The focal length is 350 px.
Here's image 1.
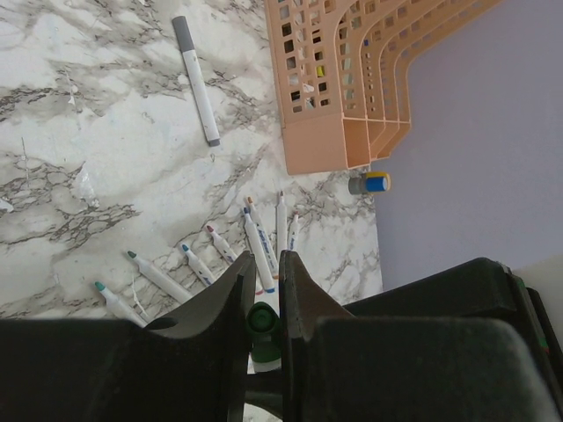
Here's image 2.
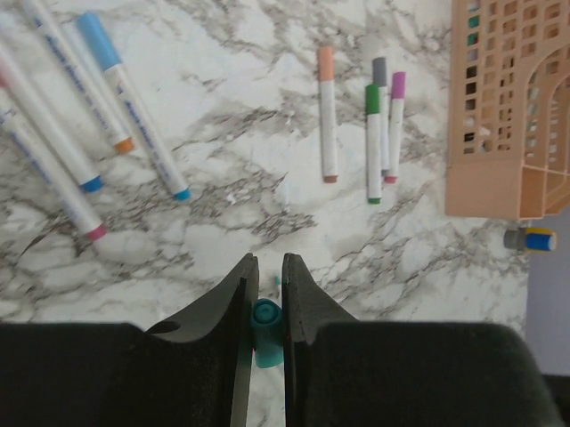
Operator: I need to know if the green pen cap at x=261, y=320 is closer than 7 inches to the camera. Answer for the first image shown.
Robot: yes
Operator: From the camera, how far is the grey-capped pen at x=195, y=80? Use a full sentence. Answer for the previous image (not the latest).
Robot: The distance between the lens and the grey-capped pen at x=195, y=80 is 13.1 inches.
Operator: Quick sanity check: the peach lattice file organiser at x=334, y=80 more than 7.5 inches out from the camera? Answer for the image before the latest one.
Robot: yes
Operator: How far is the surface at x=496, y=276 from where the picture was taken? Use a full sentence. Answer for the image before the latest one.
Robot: Seen from the camera, the surface at x=496, y=276 lies at a depth of 5.1 inches.
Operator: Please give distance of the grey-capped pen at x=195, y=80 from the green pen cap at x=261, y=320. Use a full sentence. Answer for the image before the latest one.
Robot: The distance separating the grey-capped pen at x=195, y=80 and the green pen cap at x=261, y=320 is roughly 11.1 inches.
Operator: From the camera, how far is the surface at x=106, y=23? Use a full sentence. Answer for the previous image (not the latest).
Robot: The camera is separated from the surface at x=106, y=23 by 10.6 inches.
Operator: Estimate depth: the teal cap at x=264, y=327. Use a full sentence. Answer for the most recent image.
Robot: From where the picture was taken, the teal cap at x=264, y=327 is about 4.6 inches away.
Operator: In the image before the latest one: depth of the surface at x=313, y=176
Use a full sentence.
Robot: The surface at x=313, y=176 sits 21.0 inches from the camera.
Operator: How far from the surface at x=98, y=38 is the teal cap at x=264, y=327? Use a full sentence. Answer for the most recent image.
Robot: In the real scene, the teal cap at x=264, y=327 and the surface at x=98, y=38 are separated by 7.7 inches, point to point.
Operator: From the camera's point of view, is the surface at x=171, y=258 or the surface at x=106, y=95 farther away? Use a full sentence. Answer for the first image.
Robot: Measured from the camera, the farther of the surface at x=106, y=95 and the surface at x=171, y=258 is the surface at x=171, y=258.
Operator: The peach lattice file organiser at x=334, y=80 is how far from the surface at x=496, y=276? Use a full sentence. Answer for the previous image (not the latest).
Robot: The Euclidean distance from the surface at x=496, y=276 to the peach lattice file organiser at x=334, y=80 measures 13.2 inches.
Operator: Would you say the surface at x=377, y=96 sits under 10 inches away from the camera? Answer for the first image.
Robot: no
